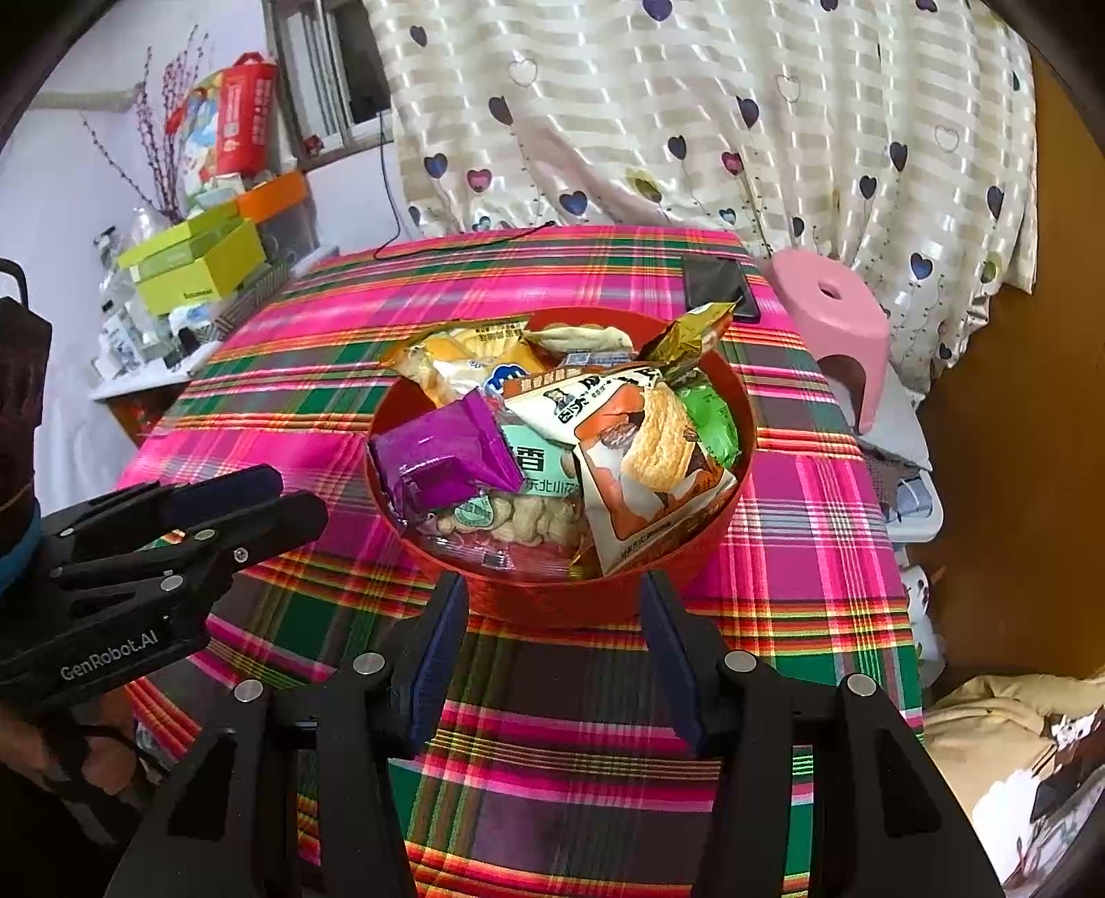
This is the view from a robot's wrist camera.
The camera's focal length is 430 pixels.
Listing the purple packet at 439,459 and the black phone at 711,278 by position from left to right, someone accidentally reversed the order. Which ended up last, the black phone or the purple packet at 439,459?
the purple packet

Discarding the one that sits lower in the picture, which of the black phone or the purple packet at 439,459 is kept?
the black phone

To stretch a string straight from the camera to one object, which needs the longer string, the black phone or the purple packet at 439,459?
the black phone

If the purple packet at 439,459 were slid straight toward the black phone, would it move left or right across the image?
right

